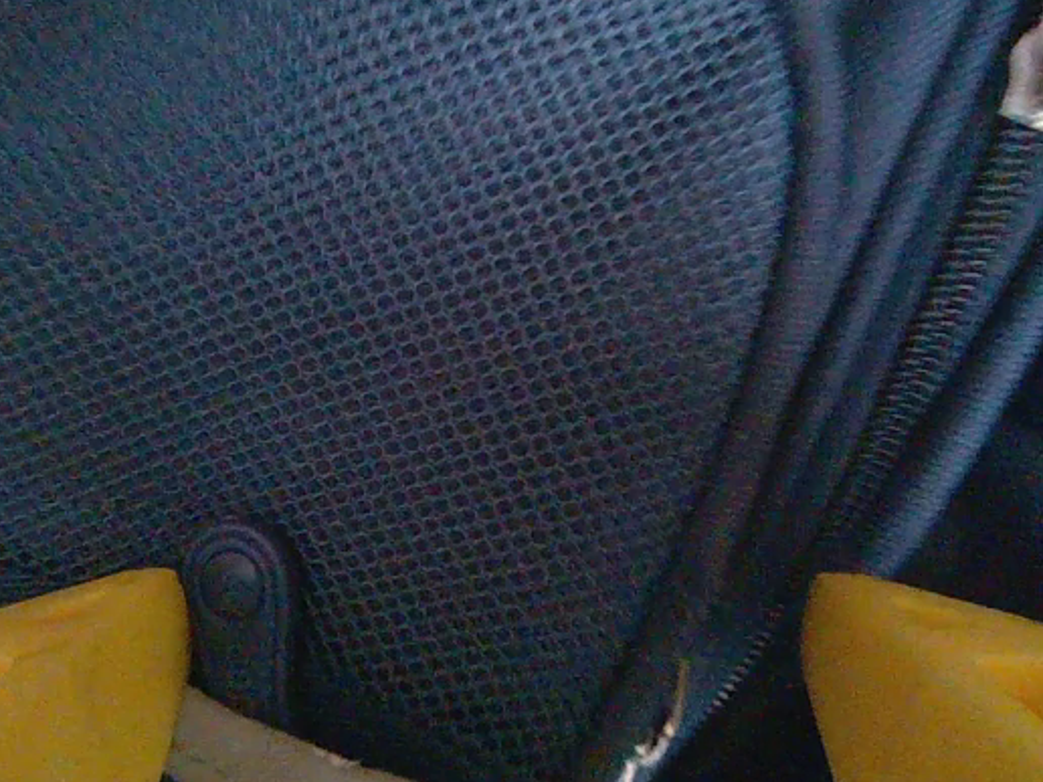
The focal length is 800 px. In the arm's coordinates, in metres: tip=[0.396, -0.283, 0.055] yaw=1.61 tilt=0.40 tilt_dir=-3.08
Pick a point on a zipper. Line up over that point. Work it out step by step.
Zipper: at (890, 439)
Spot straight below the gripper: (493, 612)
Offset right in the image ≈ 0.047 m
Offset up in the image ≈ 0.020 m
Image right, in the arm's axes = (cos(yaw), sin(yaw)) = (cos(1.61), sin(1.61)) = (-0.039, 0.999)
Image up, in the arm's axes = (-sin(yaw), cos(yaw)) = (-0.999, -0.039)
Move = offset right × image right + offset up × image up = 0.047 × (-0.039, 0.999) + 0.020 × (-0.999, -0.039) = (-0.022, 0.046) m
Goal = tip + move = (0.396, -0.283) + (-0.022, 0.046) = (0.374, -0.237) m
Distance to move = √((-0.022)² + 0.046²) = 0.051 m
Lined up already (within 0.02 m)? 0.051 ≥ 0.02, so no
